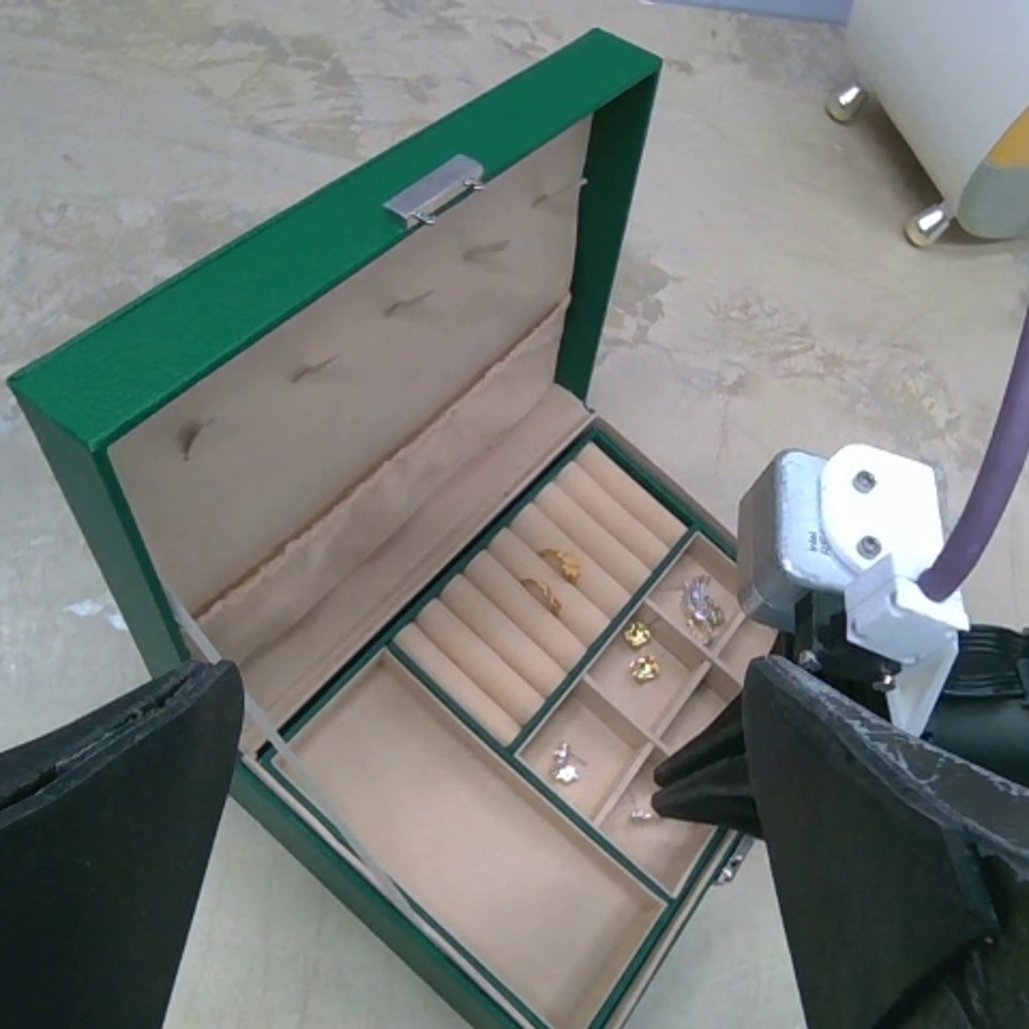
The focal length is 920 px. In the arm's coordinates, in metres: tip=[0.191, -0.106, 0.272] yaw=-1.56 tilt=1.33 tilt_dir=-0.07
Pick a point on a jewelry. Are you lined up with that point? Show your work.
Jewelry: at (564, 562)
Where the gripper would land if it went straight down: (335, 861)
Gap right in the picture: about 0.085 m
Gap up in the picture: about 0.125 m
Picture right, in the arm's axes = (cos(yaw), sin(yaw)) = (cos(-1.56), sin(-1.56)) = (0.011, -1.000)
Picture up, in the arm's axes = (-sin(yaw), cos(yaw)) = (1.000, 0.011)
Move = gap right * picture right + gap up * picture up = 0.085 * (0.011, -1.000) + 0.125 * (1.000, 0.011) = (0.126, -0.084) m
Target = tip + move = (0.191, -0.106) + (0.126, -0.084) = (0.317, -0.190) m
Distance to move = sqrt(0.126^2 + (-0.084)^2) = 0.151 m
Lined up (within 0.02 m)? 0.151 >= 0.02, so no
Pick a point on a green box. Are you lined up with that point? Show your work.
Green box: at (318, 429)
Where the gripper would land if it went straight down: (335, 861)
Gap right in the picture: about -0.028 m
Gap up in the picture: about 0.114 m
Picture right, in the arm's axes = (cos(yaw), sin(yaw)) = (cos(-1.56), sin(-1.56)) = (0.011, -1.000)
Picture up, in the arm's axes = (-sin(yaw), cos(yaw)) = (1.000, 0.011)
Move = gap right * picture right + gap up * picture up = -0.028 * (0.011, -1.000) + 0.114 * (1.000, 0.011) = (0.114, 0.029) m
Target = tip + move = (0.191, -0.106) + (0.114, 0.029) = (0.305, -0.077) m
Distance to move = sqrt(0.114^2 + 0.029^2) = 0.118 m
Lined up (within 0.02 m)? 0.118 >= 0.02, so no
